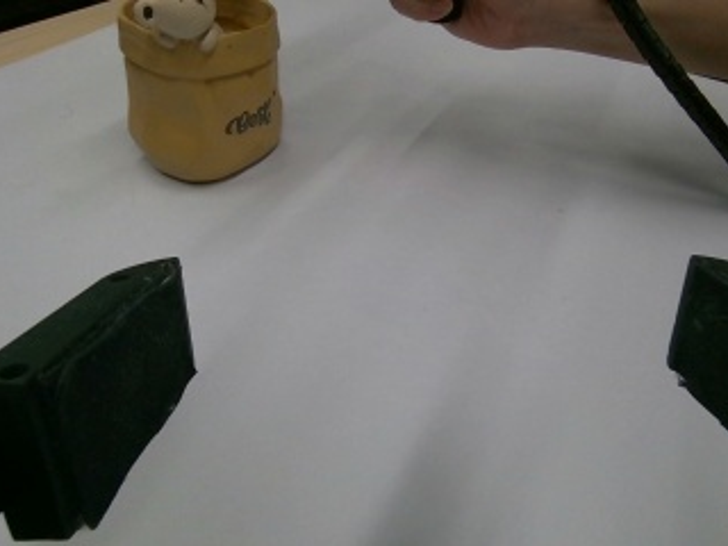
Q1. What is the distance between the camera and the tan cup at (203, 103)?
A1. 242 mm

Q2. Which is closest to the camera between the surface at (71, 237) and the surface at (280, 371)?
A2. The surface at (280, 371)

Q3. How far into the scene is the surface at (62, 346), counting from the camera?
A3. 66 mm

Q4. Camera-wise, the surface at (588, 440) or the surface at (351, 71), which is closer?
A4. The surface at (588, 440)

Q5. Determine whether the surface at (244, 210) or the surface at (544, 164) is closer to the camera.
A5. The surface at (244, 210)

Q6. Can you estimate how far the tan cup at (203, 103) is from the surface at (71, 237)?
A6. 89 mm

